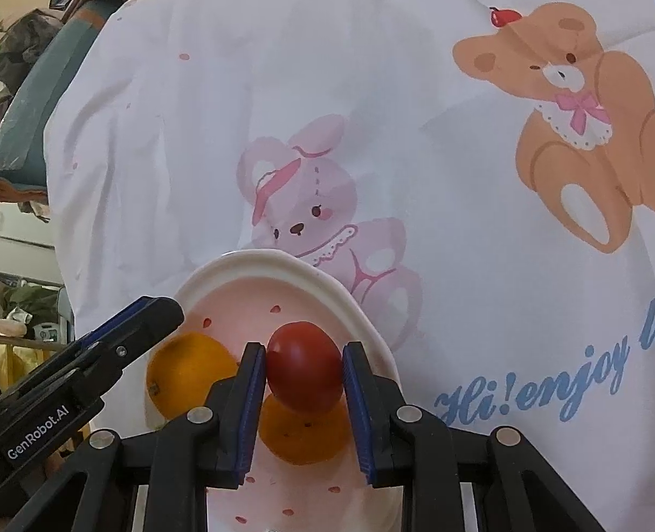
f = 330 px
need distance the large orange seen at [188, 374] to the smaller orange seen at [304, 439]
7.2 centimetres
whats closer to the camera the large orange seen at [188, 374] or the smaller orange seen at [304, 439]
the smaller orange
What is the direct line distance between the red tomato seen at [304, 366] and pixel [215, 344]?
8.1 centimetres
Which lies at the greater depth: the red tomato seen at [304, 366] or pixel [215, 344]?
pixel [215, 344]
distance camera pixel [182, 285]
20.5 centimetres
How far off is pixel [400, 125] from whoever took this picture?
15.5 centimetres
Roughly how much farther back than pixel [48, 430] is pixel [157, 143]?
21.0 centimetres
